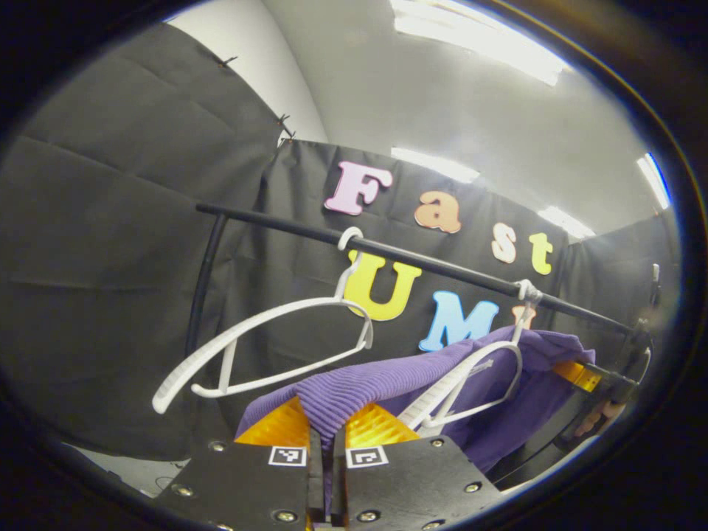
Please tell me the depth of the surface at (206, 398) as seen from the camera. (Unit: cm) 71
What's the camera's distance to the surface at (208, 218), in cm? 79
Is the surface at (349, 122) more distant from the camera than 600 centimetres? No
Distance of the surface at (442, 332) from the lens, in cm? 93
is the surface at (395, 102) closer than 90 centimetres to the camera No
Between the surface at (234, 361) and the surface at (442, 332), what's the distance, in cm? 89
